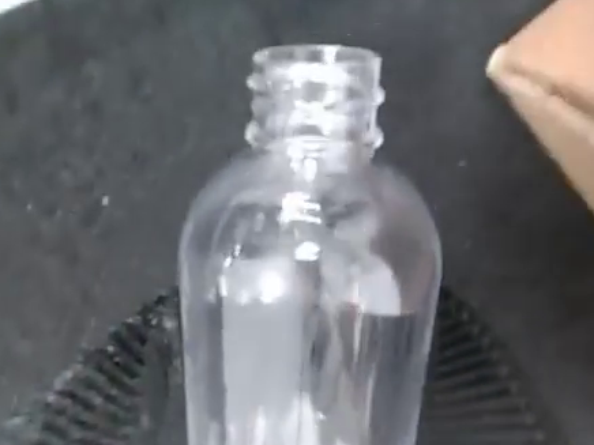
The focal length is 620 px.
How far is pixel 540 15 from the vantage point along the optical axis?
0.106 m

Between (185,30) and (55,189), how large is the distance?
0.039 meters

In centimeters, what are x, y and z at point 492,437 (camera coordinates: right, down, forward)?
(2.7, 3.0, 8.9)

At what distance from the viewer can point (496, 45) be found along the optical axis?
10.7 cm

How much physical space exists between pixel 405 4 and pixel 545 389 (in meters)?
0.086

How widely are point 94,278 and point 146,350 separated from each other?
26mm

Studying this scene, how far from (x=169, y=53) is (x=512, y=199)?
2.68 inches

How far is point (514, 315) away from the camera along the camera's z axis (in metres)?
0.129

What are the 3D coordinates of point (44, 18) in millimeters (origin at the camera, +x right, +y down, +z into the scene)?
(-42, -34, 102)

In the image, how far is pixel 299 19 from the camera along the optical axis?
0.341 ft

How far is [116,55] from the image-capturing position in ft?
0.343

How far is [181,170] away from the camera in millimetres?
114

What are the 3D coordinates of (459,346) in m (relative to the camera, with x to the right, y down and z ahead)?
(0.027, 0.021, 0.107)

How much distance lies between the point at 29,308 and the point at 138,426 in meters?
0.046

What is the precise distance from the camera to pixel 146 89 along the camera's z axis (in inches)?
4.23

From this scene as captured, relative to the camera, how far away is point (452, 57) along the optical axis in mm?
108

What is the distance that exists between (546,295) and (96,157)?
0.302 ft

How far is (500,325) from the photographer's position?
130 mm
